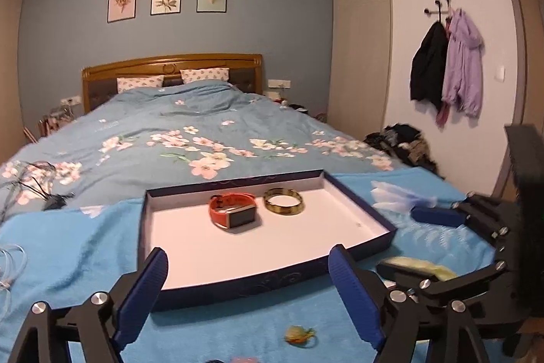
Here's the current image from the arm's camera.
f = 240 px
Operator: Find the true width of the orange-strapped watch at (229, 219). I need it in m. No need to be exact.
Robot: Around 0.06 metres, I'd say.
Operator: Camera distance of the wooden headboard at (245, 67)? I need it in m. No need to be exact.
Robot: The camera is 2.10 metres from the wooden headboard at (245, 67).
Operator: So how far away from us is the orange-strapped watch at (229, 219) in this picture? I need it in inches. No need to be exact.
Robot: I'd estimate 11 inches.
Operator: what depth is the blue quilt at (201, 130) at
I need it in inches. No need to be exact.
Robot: 38 inches from the camera.
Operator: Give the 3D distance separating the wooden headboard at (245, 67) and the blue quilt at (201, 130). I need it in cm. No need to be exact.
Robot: Estimated: 146 centimetres.
